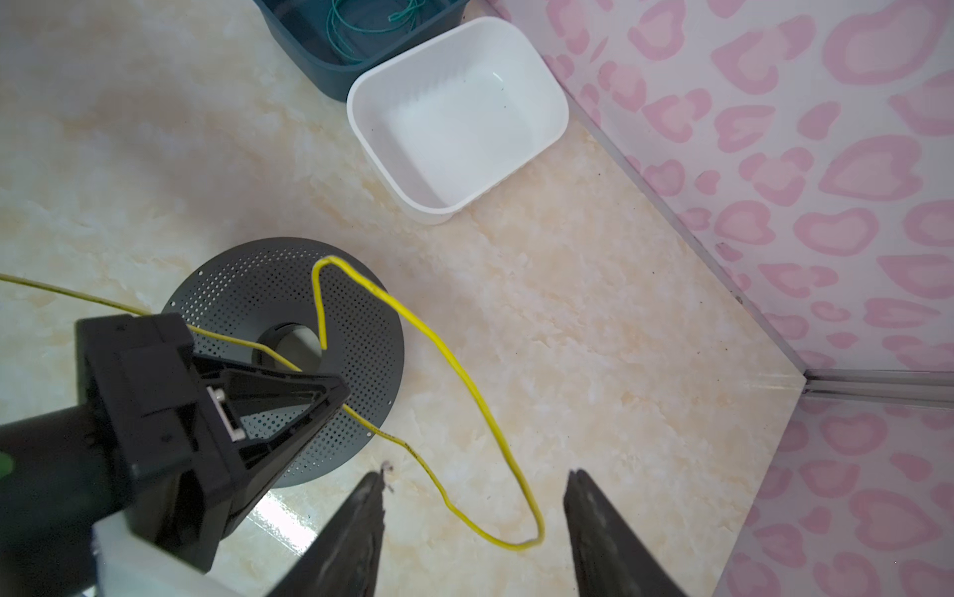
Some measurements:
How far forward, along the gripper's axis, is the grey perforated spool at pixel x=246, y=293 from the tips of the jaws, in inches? ~7.8 in
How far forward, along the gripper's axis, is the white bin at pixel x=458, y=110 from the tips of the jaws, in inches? ~17.3 in
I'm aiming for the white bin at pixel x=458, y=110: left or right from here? left
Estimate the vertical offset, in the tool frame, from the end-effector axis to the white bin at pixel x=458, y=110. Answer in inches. 3.9 in up
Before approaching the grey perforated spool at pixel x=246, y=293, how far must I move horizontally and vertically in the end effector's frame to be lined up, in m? 0.193 m to the left / 0.036 m down
